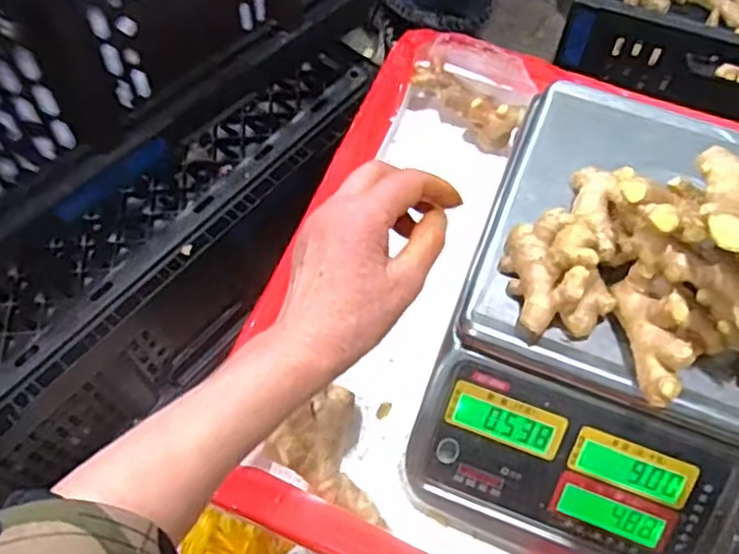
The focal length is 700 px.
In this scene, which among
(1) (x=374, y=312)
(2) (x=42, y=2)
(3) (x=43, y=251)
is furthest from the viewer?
(3) (x=43, y=251)

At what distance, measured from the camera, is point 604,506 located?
1.469ft

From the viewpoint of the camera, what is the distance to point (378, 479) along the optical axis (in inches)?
20.02

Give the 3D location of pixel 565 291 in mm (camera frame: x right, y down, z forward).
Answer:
(115, 8, 408)

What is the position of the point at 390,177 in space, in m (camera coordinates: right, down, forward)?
(0.011, -0.054, 0.379)

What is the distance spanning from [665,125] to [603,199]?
113mm

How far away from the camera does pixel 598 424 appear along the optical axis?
43.5 centimetres

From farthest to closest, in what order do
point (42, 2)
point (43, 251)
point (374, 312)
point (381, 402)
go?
point (43, 251) → point (381, 402) → point (42, 2) → point (374, 312)

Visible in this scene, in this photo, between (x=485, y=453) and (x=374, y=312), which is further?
(x=485, y=453)

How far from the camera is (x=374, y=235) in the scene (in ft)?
1.167

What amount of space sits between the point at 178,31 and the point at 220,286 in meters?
0.265

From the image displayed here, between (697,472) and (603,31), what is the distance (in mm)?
531

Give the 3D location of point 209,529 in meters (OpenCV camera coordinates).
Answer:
(-0.152, 0.241, 0.665)

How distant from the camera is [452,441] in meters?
0.463

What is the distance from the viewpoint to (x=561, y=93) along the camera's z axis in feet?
1.714

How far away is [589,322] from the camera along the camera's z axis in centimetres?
42.1

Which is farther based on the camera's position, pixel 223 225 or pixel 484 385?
pixel 223 225

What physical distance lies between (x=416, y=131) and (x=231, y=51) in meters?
0.180

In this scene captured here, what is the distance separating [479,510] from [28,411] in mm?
365

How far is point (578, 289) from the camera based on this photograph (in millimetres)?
406

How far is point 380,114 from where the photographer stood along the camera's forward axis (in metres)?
0.607

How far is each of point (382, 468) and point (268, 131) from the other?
1.137ft

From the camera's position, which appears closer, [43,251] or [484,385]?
[484,385]
